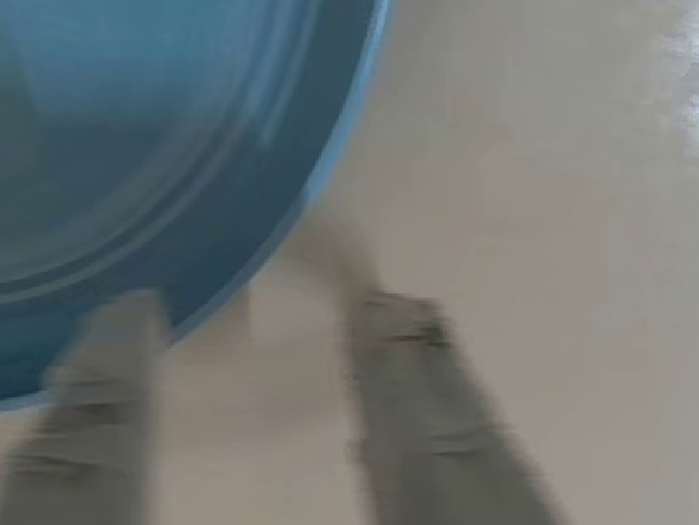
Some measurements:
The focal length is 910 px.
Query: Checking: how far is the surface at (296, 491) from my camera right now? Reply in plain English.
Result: It's roughly 20.4 centimetres from the lens.
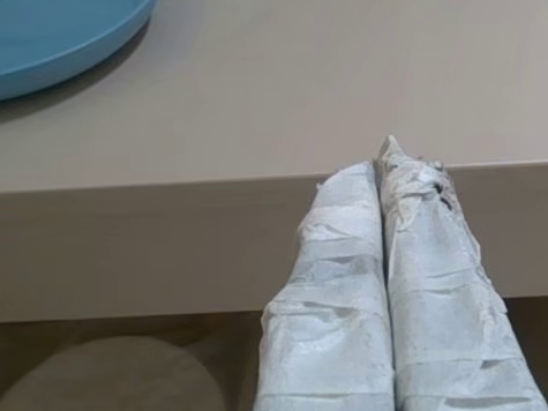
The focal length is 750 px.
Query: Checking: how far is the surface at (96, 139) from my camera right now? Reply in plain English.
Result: It's roughly 33.1 centimetres from the lens.
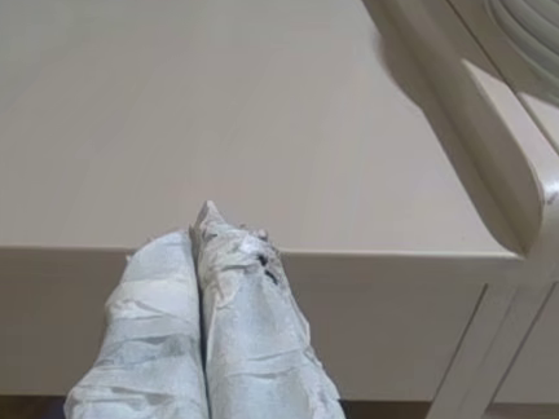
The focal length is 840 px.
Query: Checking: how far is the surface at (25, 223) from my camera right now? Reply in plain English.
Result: It's roughly 30.1 centimetres from the lens.
